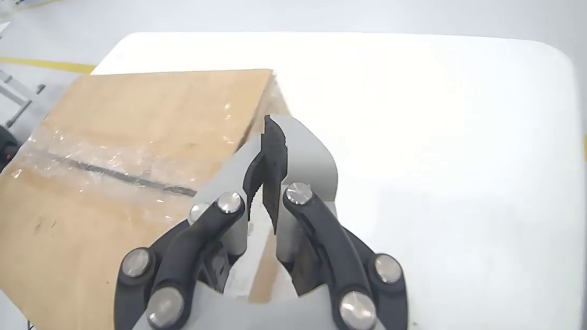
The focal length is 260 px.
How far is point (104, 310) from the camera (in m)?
0.160
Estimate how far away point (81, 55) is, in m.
2.330
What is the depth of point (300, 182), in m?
0.093
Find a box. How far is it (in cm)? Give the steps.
Position in the image: (54, 231)
Endpoints: (25, 315), (193, 72)
Size in the image = sqrt((193 - 25)**2 + (315 - 72)**2) = 295 px
Real size ~ 23.9 cm
Distance from the camera = focal length * real size / size in the image = 260 * 23.9 / 295 = 21.1 cm
